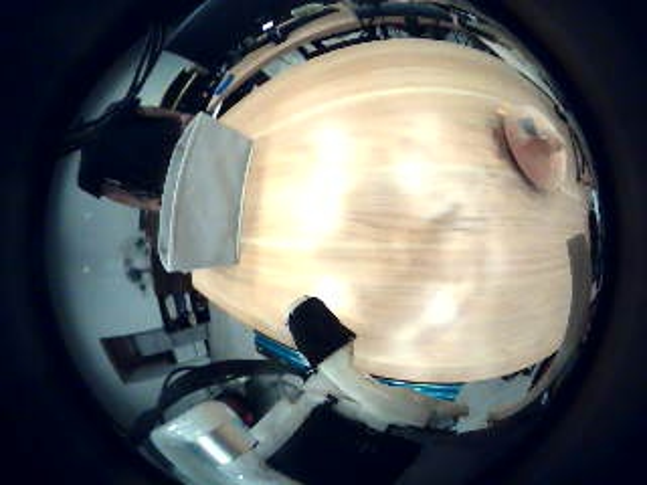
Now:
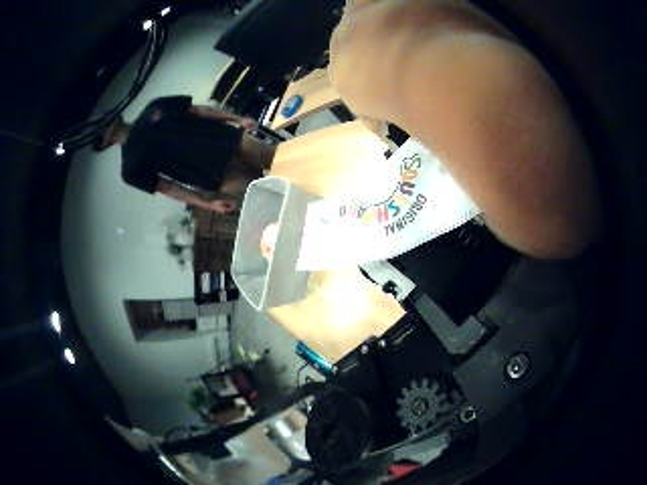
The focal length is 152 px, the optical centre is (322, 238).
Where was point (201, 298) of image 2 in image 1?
[170, 325]
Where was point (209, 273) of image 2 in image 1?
[172, 296]
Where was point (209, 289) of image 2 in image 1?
[176, 314]
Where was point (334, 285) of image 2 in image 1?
[265, 227]
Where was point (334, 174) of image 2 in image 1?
[258, 119]
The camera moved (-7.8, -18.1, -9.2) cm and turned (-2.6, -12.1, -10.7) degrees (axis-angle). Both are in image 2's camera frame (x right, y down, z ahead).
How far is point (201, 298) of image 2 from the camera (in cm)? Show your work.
Match in image 1: (170, 325)
Lens distortion: too large to triangulate
Estimated depth ≈ 196.2 cm
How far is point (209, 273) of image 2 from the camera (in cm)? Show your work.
Match in image 1: (172, 296)
Lens distortion: too large to triangulate
Estimated depth ≈ 202.2 cm
